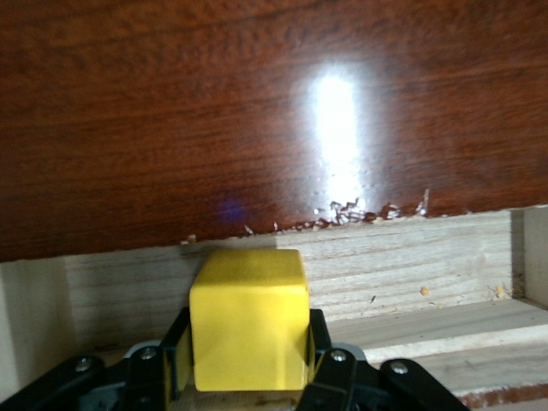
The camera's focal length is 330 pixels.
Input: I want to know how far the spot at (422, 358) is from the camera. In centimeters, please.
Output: 18.3 cm
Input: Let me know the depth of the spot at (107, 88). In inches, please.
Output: 4.6 in
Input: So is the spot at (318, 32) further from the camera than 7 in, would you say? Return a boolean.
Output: false
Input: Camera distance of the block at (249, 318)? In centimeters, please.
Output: 13.7 cm
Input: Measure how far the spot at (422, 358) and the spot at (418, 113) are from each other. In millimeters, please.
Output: 135 mm
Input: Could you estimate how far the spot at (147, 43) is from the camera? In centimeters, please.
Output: 11.7 cm
